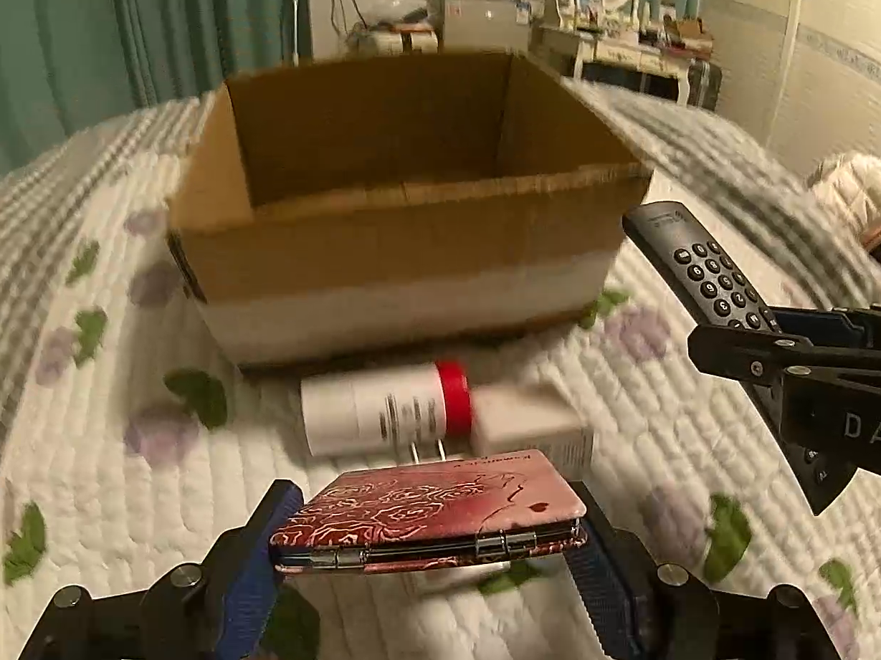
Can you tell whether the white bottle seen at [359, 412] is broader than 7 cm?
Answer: no
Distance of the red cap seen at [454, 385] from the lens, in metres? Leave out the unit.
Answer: 0.200
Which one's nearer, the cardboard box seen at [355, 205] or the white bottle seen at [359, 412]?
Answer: cardboard box
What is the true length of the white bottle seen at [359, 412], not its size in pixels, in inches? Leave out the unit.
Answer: 3.0
